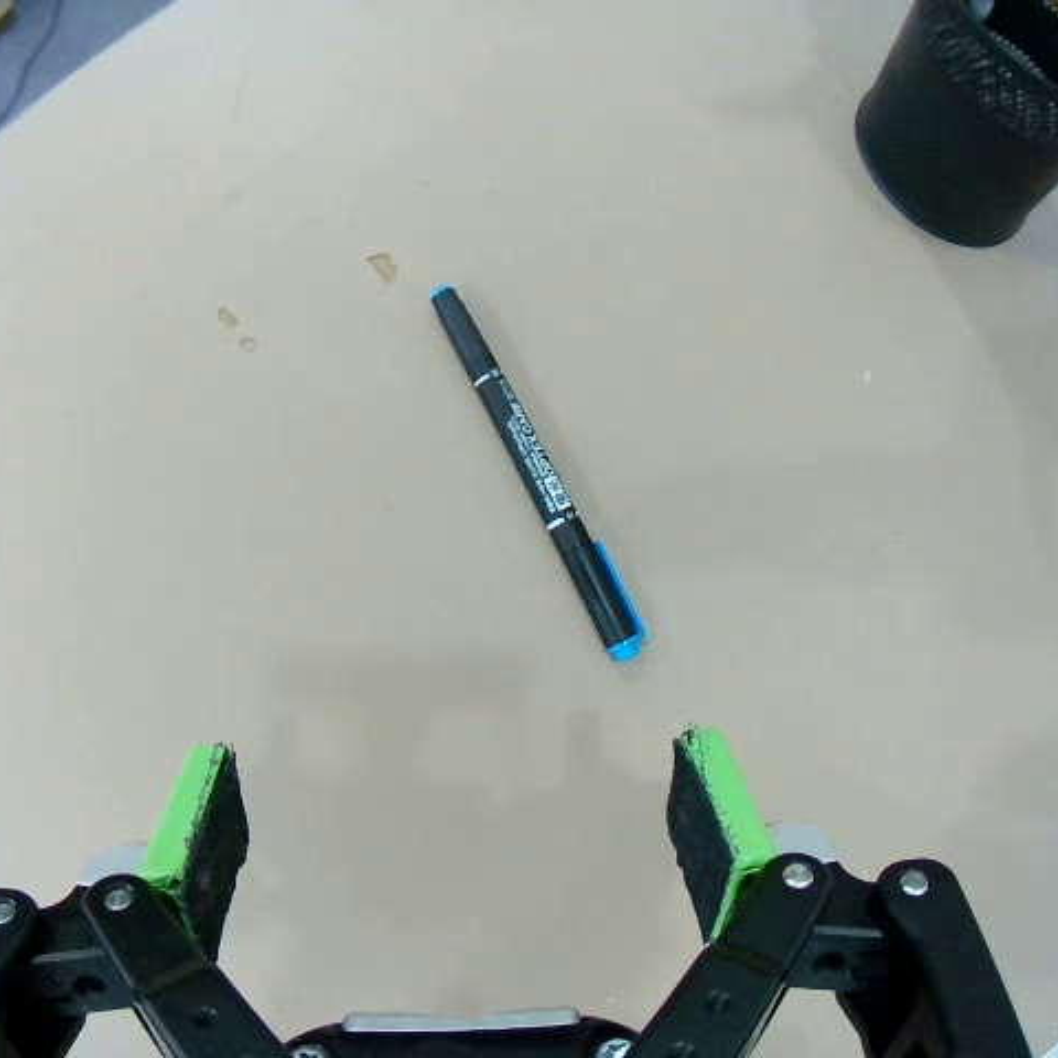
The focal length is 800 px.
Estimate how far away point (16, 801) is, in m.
0.266
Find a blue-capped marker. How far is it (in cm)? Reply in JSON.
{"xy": [536, 470], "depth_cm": 24.1}
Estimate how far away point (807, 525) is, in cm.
23.5
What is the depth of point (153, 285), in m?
0.278
